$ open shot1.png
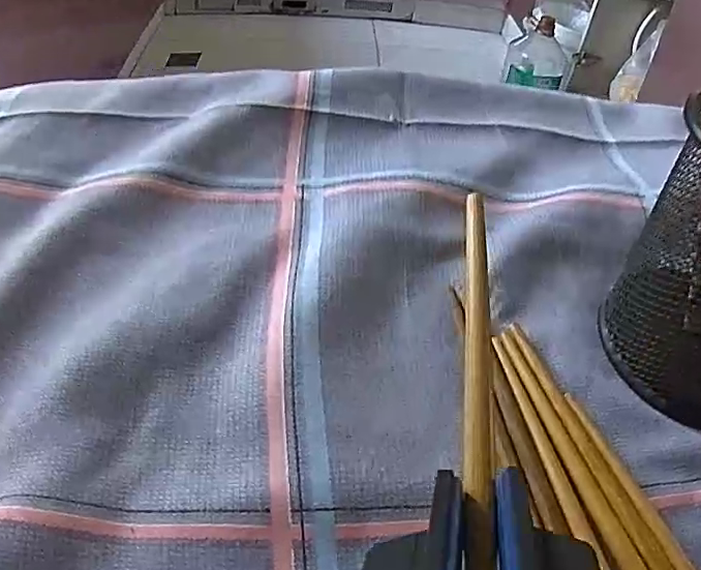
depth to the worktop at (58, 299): 21.3 centimeters
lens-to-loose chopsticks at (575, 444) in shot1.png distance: 18.8 centimeters
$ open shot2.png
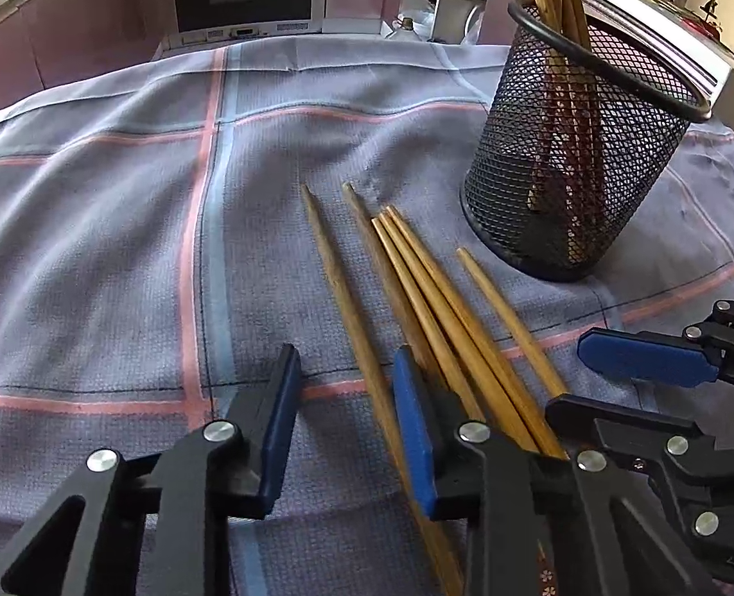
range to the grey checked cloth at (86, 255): 13.3 centimeters
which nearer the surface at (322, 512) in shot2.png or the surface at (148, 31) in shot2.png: the surface at (322, 512) in shot2.png
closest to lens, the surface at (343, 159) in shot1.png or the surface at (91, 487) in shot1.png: the surface at (91, 487) in shot1.png
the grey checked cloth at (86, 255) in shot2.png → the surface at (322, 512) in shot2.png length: 13.3 centimeters
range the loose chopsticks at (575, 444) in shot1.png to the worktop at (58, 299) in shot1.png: 18.4 centimeters
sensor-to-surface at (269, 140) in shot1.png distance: 29.1 centimeters
